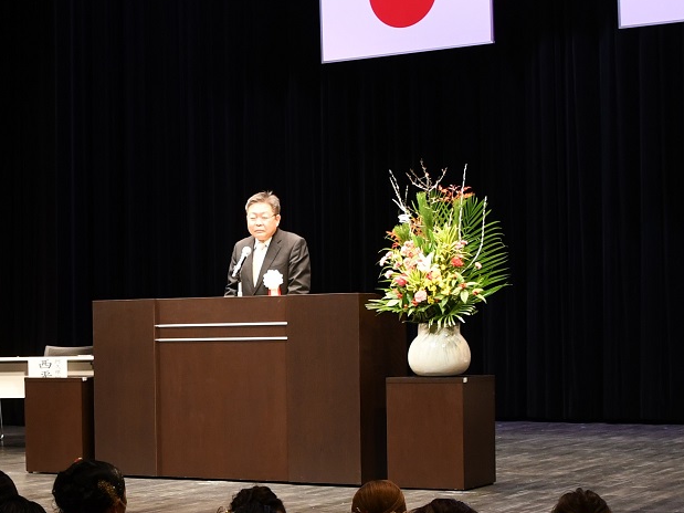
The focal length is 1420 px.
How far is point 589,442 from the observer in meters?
8.53

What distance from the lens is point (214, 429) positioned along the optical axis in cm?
675

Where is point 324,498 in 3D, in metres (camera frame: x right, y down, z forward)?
(-0.08, 1.02, 6.05)

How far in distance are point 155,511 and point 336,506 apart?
0.72 metres

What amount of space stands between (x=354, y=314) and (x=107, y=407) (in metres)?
1.52

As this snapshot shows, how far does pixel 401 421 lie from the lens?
249 inches

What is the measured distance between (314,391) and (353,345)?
0.98ft

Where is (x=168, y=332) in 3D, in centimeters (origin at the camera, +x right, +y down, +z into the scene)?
(-84, 37, 689)

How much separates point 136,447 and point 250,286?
0.96 metres

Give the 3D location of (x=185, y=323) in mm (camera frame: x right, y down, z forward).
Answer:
(-754, 321, 6819)

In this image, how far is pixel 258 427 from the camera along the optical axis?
21.8 feet

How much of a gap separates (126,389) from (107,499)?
3.67 m

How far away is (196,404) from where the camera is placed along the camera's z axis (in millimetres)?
6787

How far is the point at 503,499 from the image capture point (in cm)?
594

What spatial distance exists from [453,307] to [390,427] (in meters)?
0.60

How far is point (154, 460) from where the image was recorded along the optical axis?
6.91 metres

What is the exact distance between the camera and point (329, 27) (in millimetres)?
9921

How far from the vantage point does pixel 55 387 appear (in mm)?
7288
